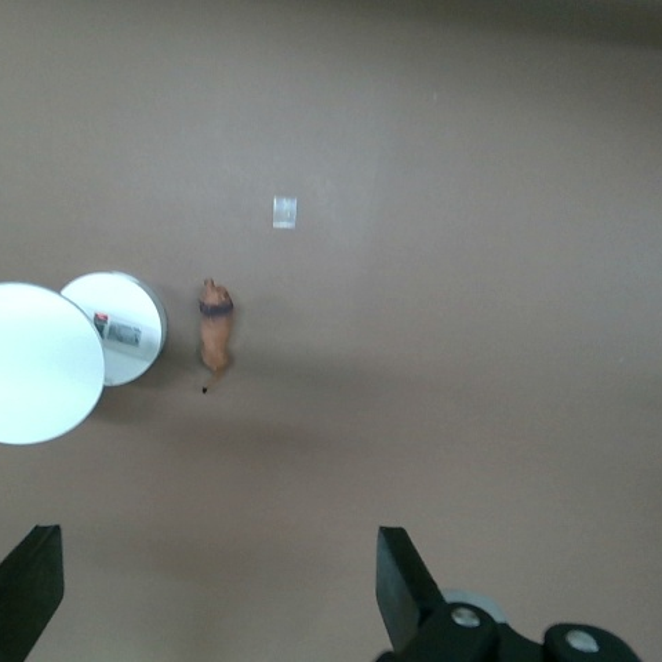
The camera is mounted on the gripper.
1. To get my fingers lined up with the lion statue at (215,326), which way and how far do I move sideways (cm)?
left by 2.9 cm
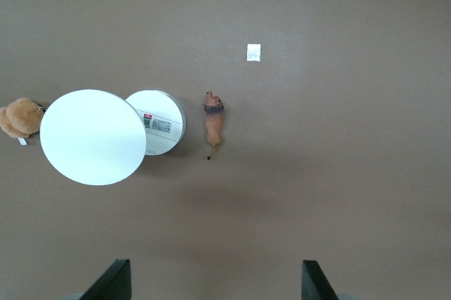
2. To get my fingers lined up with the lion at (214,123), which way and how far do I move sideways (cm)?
left by 2.7 cm
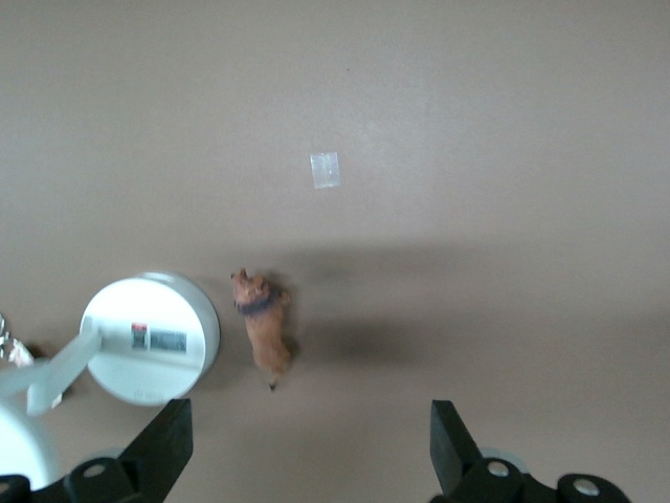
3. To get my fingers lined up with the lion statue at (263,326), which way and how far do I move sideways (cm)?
left by 5.1 cm
